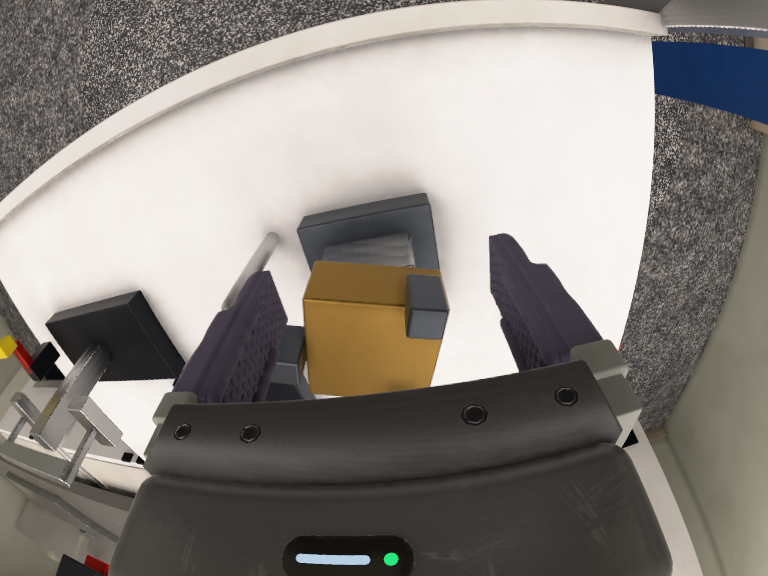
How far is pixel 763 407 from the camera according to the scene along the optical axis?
1.033m

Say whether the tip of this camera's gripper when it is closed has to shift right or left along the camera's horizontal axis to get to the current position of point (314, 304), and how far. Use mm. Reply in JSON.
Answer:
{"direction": "left", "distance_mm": 38}

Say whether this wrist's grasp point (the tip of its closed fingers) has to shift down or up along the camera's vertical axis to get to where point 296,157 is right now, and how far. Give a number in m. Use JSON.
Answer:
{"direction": "up", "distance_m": 0.105}

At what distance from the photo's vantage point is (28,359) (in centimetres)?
31.7

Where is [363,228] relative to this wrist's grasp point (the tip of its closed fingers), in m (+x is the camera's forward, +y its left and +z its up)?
(0.124, 0.015, 0.044)

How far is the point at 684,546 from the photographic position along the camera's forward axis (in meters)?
0.780

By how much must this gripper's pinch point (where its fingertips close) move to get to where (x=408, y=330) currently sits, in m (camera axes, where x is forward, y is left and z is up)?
(0.026, -0.014, -0.025)

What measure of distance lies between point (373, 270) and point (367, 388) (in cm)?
8.0

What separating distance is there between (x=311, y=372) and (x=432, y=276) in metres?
0.101

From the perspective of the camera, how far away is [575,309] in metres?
0.091

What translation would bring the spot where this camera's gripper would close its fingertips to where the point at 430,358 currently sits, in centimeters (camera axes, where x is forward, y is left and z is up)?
(6.4, -3.0, -4.8)

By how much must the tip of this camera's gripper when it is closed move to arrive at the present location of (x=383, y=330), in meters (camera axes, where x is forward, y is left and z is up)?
(0.051, -0.001, -0.028)

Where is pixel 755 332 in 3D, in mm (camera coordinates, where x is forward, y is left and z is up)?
(1139, -2019, -242)

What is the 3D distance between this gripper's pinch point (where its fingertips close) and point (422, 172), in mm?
161

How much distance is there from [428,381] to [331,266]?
99mm

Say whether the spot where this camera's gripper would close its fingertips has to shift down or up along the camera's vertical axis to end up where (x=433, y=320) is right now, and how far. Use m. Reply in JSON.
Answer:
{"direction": "down", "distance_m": 0.020}

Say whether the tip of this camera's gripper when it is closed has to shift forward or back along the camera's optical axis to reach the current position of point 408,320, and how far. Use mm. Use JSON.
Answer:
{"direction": "forward", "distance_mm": 23}

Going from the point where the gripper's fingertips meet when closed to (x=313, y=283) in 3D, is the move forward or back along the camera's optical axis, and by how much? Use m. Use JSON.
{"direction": "forward", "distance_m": 0.052}

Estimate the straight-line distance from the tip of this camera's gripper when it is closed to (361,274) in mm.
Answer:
67

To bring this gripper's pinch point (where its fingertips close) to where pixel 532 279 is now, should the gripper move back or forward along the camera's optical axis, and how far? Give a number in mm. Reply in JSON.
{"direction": "back", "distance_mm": 46}
